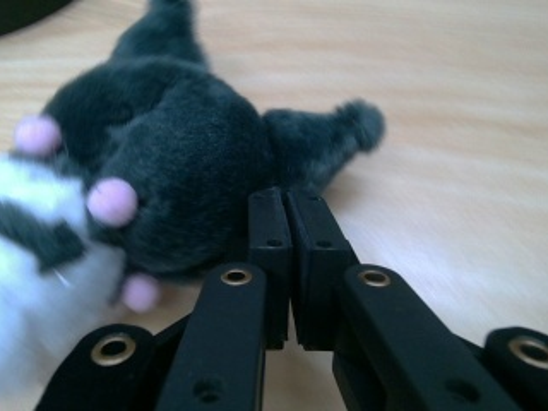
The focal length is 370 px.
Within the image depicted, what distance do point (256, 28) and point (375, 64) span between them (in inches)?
2.37

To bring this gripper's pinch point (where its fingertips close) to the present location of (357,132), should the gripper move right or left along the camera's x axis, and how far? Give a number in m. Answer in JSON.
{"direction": "right", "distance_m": 0.022}

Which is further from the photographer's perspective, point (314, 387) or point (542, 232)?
point (542, 232)

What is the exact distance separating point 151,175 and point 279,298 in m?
0.05

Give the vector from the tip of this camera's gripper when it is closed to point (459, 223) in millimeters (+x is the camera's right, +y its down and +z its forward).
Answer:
(62, 0, 20)

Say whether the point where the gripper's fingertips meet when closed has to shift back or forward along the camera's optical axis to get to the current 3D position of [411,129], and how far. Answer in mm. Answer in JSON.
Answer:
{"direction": "forward", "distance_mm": 38}

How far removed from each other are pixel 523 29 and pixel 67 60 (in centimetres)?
21.5

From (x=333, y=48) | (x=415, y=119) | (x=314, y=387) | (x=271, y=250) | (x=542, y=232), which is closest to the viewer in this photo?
(x=271, y=250)

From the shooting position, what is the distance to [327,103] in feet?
0.51

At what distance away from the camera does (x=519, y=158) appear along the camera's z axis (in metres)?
0.14

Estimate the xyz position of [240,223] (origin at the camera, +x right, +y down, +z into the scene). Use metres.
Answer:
(-0.009, 0.005, 0.097)

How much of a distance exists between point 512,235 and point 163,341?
12.2 cm

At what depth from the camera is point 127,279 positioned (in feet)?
0.31

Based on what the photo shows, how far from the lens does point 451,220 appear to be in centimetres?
13.4

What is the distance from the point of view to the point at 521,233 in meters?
0.13

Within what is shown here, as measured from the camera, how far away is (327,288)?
77mm

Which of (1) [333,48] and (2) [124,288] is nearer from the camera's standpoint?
(2) [124,288]

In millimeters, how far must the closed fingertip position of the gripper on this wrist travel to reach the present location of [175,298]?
39

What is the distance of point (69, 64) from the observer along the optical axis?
165mm

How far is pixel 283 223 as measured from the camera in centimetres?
8.6

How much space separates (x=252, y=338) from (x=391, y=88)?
138 millimetres

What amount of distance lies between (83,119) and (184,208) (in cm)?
3.5

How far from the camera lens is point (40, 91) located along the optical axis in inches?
6.15

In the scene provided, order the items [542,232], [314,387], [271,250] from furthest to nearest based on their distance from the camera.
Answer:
1. [542,232]
2. [314,387]
3. [271,250]

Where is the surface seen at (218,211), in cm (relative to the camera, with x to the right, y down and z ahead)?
(-1.4, 0.1, 9.2)

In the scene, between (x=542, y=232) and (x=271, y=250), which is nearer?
(x=271, y=250)

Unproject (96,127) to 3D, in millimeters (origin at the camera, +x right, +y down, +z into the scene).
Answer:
(-45, -20, 91)
